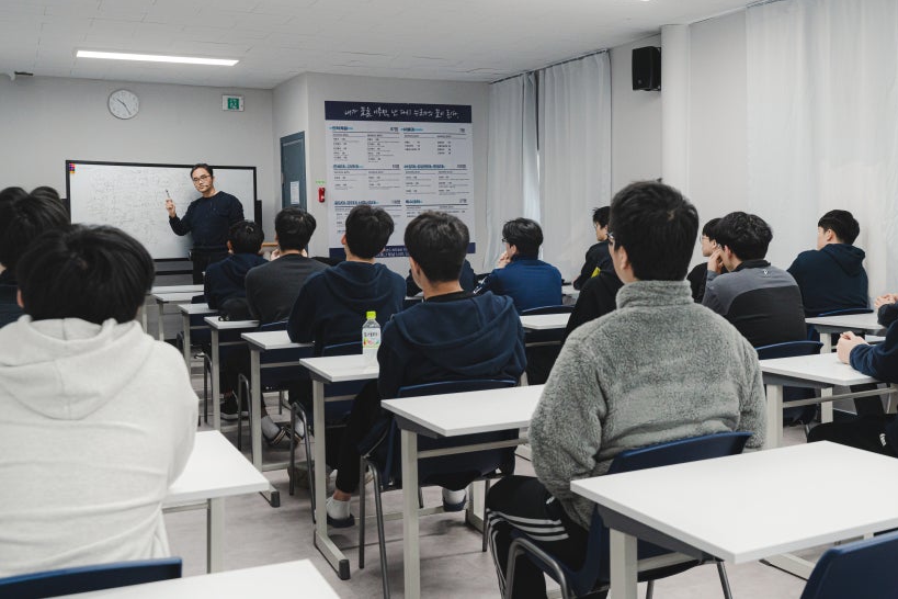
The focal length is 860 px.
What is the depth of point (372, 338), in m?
3.35
